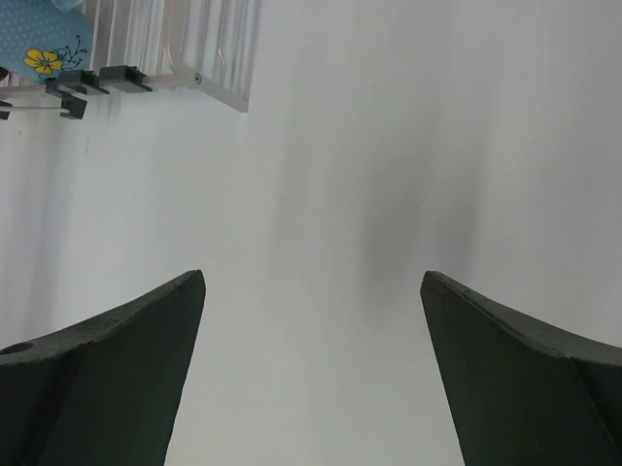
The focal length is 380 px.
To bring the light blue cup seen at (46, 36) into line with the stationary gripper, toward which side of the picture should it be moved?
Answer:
right
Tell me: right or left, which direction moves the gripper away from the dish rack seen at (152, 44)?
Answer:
right
